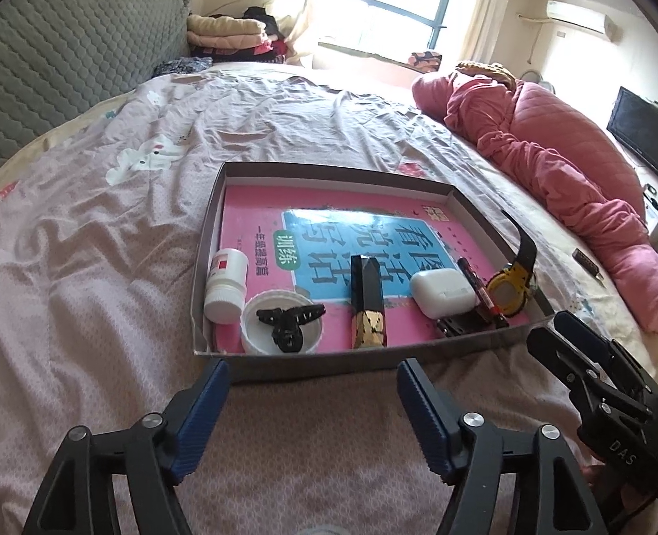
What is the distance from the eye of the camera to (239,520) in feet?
0.299

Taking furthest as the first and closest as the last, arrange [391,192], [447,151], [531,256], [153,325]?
[447,151] > [391,192] > [531,256] > [153,325]

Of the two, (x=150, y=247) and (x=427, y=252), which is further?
(x=427, y=252)

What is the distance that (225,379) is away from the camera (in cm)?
10.3

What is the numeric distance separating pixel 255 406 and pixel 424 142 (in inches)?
25.82

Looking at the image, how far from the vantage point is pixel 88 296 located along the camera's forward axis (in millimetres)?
152

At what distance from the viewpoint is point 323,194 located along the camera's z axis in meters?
0.313

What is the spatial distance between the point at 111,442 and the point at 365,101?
92.2cm

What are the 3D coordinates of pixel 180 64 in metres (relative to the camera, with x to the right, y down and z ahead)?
(-0.670, -0.966, 0.940)

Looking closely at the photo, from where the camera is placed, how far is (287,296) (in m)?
0.179

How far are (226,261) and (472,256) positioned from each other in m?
0.257

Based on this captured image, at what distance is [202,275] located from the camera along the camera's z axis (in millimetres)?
170

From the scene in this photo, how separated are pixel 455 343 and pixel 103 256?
0.287 m

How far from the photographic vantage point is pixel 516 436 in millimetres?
61

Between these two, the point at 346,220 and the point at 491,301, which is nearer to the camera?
the point at 491,301

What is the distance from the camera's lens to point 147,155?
32.1 cm

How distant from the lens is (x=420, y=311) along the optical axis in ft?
0.703

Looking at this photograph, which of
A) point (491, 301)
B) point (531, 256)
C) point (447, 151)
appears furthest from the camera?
point (447, 151)

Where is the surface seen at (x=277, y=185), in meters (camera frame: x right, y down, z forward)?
(-0.057, -0.092, 0.305)

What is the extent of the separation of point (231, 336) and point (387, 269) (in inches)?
5.54

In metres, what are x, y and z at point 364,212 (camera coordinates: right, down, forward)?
(0.039, -0.060, 0.305)

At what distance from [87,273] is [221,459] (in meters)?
0.185
